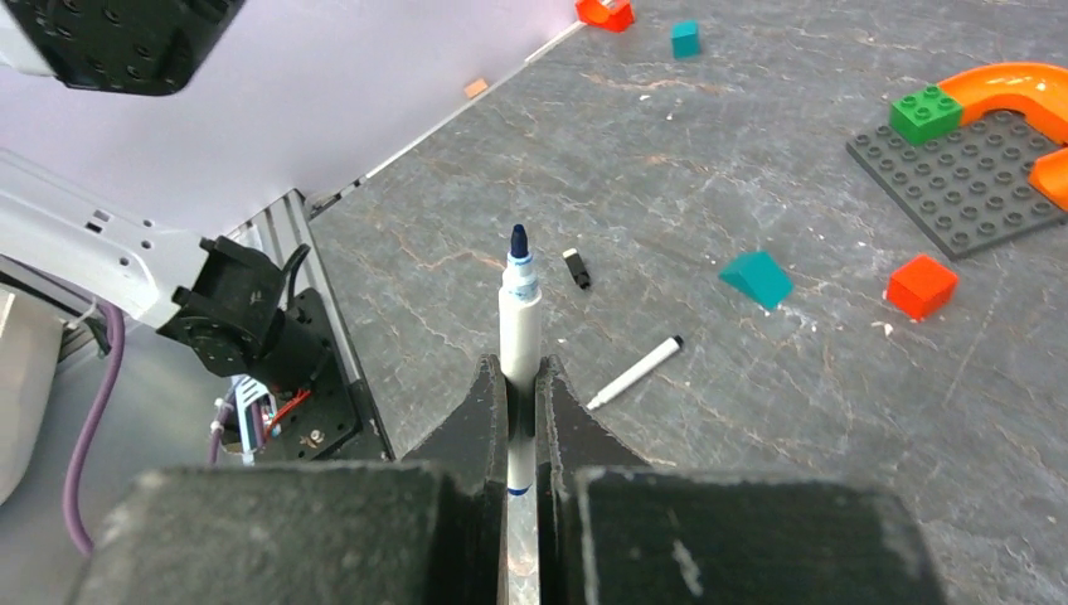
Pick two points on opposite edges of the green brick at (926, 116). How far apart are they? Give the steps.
Real span ≈ 3.7 cm
Edge pixels: (916, 92), (935, 137)
Apparent span = sqrt((935 - 916)^2 + (137 - 92)^2) = 49 px
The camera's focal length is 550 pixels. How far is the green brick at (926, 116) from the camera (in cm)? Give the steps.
Distance = focal length * real span / apparent span = 550 * 3.7 / 49 = 41.5 cm
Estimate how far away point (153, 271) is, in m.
0.369
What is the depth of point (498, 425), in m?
0.096
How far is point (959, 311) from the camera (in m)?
0.332
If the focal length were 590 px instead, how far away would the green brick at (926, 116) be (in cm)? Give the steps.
Distance = focal length * real span / apparent span = 590 * 3.7 / 49 = 44.6 cm
